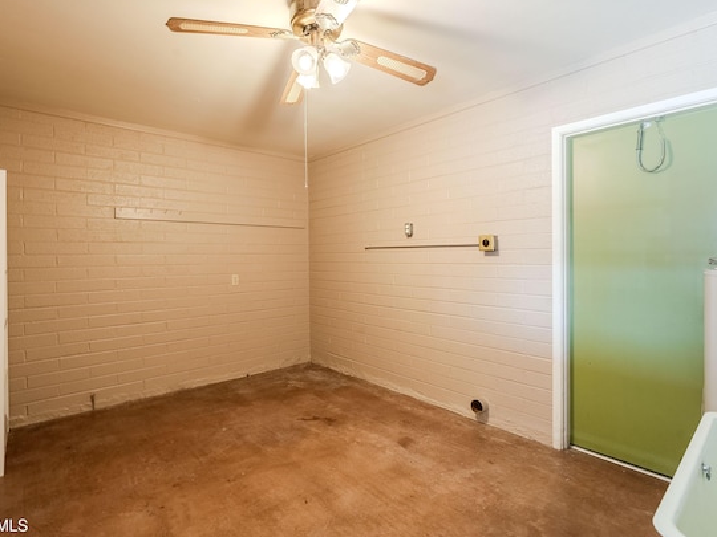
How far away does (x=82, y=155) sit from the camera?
324 centimetres

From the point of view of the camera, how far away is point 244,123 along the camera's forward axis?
347 centimetres

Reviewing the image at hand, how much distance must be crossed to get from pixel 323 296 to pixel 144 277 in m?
1.95

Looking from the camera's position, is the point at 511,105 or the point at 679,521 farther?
the point at 511,105

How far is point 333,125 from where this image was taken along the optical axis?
3.54 m

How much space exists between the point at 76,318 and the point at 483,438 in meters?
3.52

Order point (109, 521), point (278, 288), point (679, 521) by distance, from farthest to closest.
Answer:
point (278, 288)
point (109, 521)
point (679, 521)

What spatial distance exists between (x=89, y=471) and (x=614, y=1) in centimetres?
397

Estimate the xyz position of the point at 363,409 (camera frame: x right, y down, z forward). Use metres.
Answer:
(0.04, 1.25, 3.29)

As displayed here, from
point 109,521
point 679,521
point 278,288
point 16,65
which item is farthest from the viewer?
point 278,288

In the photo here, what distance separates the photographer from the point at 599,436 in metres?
2.47

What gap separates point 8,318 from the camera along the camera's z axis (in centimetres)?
295

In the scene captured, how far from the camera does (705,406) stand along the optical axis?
5.73 ft

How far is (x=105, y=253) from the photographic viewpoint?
11.1ft

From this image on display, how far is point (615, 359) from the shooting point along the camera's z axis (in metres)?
2.38

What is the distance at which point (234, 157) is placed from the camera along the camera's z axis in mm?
4136

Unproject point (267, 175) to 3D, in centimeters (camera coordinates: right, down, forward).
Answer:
(-108, -110, 440)

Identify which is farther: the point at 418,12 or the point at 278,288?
the point at 278,288

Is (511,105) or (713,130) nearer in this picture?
(713,130)

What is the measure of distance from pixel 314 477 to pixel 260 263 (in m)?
2.65

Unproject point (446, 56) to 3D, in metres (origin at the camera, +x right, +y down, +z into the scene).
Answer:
(0.56, -1.35, 2.37)

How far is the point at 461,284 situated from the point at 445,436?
47.2 inches

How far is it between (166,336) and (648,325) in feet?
13.0
